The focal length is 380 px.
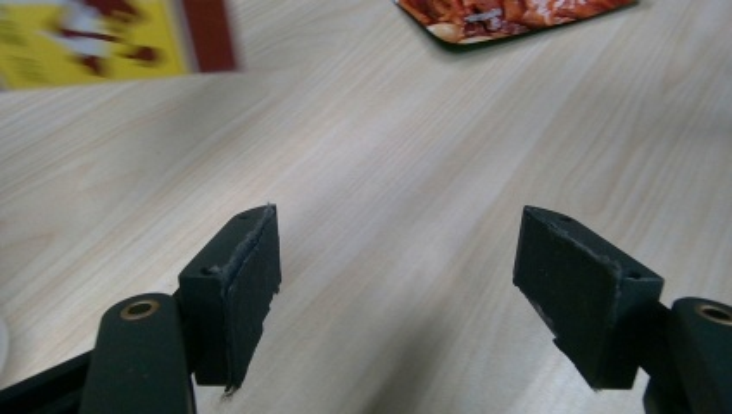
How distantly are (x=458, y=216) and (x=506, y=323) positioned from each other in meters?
0.046

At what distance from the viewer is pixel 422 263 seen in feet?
0.481

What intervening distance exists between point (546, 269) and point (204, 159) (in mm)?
148

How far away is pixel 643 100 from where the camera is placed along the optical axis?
7.77 inches

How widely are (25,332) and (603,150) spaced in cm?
24.9

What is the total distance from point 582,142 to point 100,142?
9.11 inches

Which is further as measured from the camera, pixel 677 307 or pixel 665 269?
pixel 665 269

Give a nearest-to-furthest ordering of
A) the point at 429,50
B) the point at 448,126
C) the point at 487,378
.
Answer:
the point at 487,378
the point at 448,126
the point at 429,50

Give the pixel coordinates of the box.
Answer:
(94, 40)

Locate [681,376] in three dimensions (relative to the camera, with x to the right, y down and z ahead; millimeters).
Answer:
(49, 26, 58)

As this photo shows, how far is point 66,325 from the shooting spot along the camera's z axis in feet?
0.433

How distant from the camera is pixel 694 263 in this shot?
0.148 m

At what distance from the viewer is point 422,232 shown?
0.154 meters

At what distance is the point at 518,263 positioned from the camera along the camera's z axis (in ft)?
0.330

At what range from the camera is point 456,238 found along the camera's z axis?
6.01 inches

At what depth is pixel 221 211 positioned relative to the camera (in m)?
0.158

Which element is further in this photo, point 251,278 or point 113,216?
point 113,216

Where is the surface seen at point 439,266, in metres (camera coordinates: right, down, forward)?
(0.028, 0.023, 0.146)
